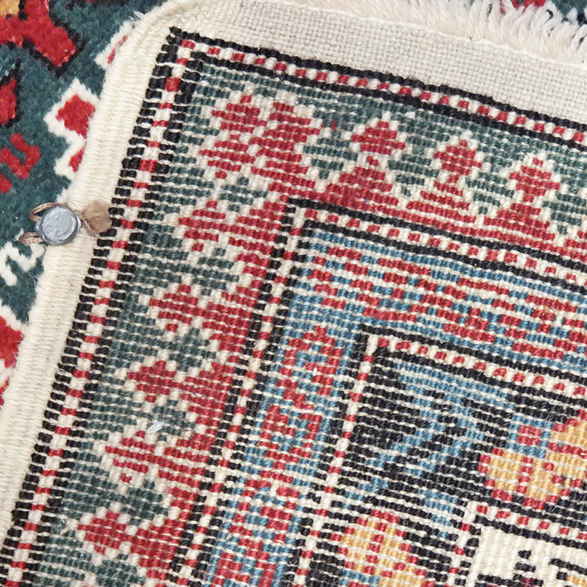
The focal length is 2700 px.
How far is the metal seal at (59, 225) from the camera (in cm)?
76.0
